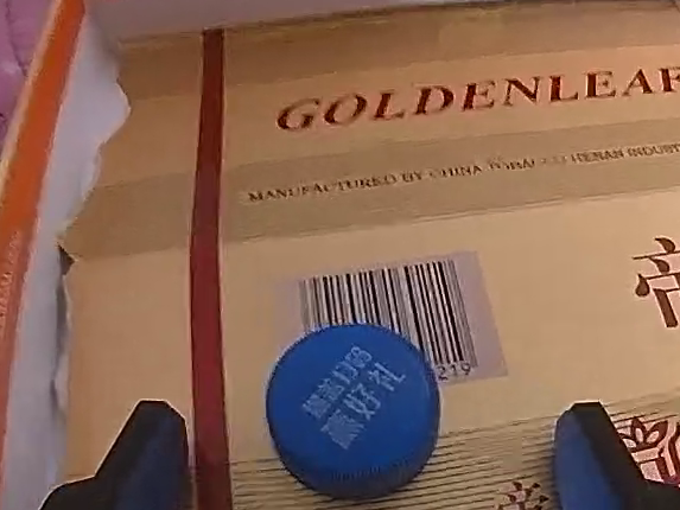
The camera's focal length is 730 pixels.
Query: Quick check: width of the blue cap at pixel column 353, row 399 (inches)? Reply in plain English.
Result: The real-world width of the blue cap at pixel column 353, row 399 is close to 1.1 in.
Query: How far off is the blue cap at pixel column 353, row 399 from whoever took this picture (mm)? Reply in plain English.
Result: The blue cap at pixel column 353, row 399 has a depth from the camera of 115 mm.
